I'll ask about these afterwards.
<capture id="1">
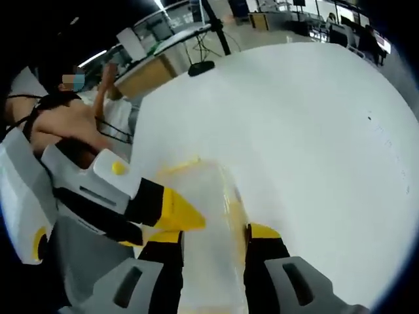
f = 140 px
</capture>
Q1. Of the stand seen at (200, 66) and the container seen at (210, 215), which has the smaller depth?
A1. the container

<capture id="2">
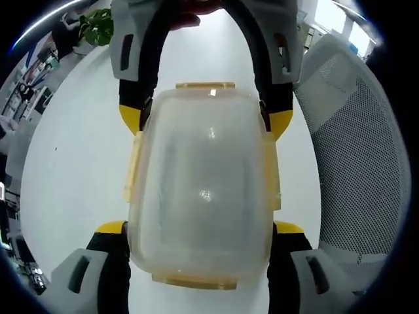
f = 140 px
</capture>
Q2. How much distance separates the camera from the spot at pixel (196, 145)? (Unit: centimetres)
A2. about 15.4cm

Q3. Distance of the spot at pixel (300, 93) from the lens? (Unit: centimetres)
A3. about 23.1cm

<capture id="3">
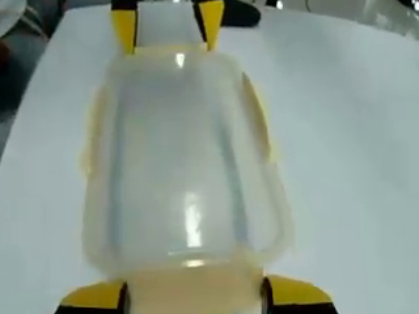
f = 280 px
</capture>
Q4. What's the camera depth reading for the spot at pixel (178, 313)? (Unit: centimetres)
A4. about 11.8cm

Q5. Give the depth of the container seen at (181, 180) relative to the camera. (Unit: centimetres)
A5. about 21.1cm

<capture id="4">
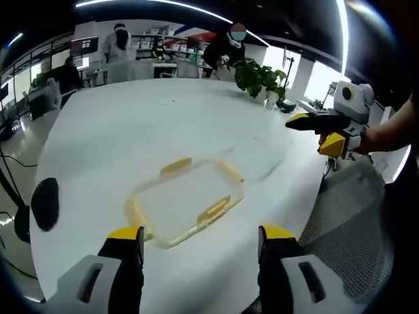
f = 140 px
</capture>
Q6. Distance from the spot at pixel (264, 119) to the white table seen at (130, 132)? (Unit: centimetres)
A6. about 55.7cm

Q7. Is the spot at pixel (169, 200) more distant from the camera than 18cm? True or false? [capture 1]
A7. false

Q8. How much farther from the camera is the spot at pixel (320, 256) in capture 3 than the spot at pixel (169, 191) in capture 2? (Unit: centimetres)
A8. 8.1cm

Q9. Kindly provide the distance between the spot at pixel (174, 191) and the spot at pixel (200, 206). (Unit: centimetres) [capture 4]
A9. about 4.8cm

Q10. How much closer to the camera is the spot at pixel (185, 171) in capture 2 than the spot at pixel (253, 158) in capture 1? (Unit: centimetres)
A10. 7.3cm

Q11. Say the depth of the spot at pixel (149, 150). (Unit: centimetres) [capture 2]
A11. about 14.7cm

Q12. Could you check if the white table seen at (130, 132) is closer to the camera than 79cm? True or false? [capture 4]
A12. true

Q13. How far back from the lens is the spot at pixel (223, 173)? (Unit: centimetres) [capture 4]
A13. about 28.0cm

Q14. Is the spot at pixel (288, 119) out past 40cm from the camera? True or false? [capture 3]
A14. false

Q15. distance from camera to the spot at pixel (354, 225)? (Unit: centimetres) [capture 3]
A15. about 23.7cm

